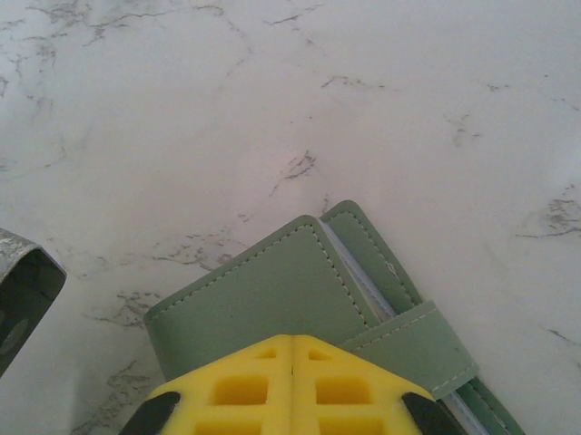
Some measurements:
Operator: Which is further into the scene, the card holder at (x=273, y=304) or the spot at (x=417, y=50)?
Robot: the spot at (x=417, y=50)
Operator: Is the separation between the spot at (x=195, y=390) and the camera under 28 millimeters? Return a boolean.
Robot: false
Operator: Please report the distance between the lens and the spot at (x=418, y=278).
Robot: ~113 millimeters
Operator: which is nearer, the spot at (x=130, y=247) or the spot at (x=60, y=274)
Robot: the spot at (x=60, y=274)
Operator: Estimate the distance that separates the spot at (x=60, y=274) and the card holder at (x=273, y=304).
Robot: ~67 millimeters
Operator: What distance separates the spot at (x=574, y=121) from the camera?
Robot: ~113 millimeters
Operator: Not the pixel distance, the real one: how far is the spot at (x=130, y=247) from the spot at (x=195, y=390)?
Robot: ~95 millimeters
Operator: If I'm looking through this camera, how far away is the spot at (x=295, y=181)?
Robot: ~134 millimeters
